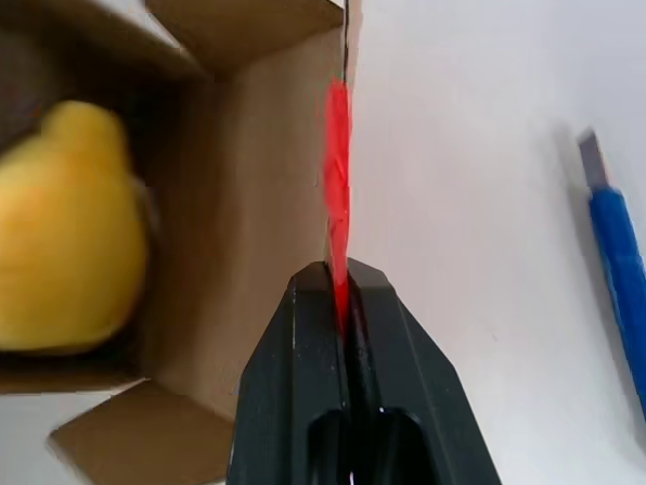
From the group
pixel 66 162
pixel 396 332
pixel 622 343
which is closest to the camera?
pixel 396 332

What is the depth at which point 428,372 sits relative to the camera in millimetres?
63

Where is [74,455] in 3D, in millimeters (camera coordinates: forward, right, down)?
(110, -66, 56)

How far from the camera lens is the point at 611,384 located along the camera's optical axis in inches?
7.15

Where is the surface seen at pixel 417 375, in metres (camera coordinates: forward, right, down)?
(0.061, 0.014, 0.019)

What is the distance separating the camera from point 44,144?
132 millimetres

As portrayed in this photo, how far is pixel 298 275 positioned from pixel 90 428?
91mm

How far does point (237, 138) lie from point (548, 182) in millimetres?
145

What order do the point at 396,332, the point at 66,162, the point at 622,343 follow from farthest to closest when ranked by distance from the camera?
the point at 622,343
the point at 66,162
the point at 396,332

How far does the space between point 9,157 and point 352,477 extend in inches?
5.24

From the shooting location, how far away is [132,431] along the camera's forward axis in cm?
12.4

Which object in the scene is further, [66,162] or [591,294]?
[591,294]

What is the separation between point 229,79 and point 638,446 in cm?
22.5

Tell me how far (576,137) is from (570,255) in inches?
2.28

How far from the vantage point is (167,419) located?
13.3 cm

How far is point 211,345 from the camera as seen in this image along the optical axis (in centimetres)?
15.1

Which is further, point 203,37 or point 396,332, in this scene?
point 203,37

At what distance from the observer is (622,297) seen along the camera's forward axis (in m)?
0.19

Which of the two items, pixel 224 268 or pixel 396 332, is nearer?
pixel 396 332

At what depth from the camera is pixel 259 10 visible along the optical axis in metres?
0.14

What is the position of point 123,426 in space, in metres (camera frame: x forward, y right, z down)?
(0.126, -0.060, 0.055)

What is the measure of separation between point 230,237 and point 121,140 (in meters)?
0.06

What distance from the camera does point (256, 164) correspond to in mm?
157
